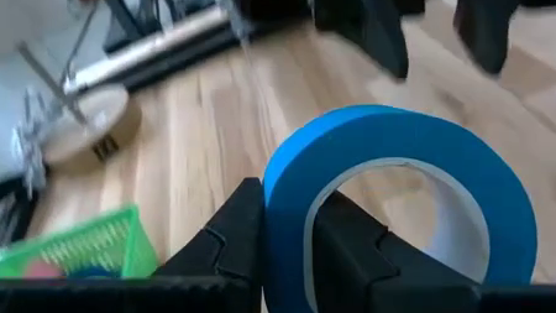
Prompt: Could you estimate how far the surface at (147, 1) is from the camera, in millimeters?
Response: 2026 mm

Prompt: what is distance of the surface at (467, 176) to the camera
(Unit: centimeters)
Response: 9.1 cm

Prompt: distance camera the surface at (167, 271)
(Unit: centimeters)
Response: 6.0 cm

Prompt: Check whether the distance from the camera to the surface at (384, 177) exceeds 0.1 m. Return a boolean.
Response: True

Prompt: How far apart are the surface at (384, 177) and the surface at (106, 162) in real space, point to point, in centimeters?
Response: 34.2 cm

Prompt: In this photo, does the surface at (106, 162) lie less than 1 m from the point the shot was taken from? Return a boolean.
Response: True

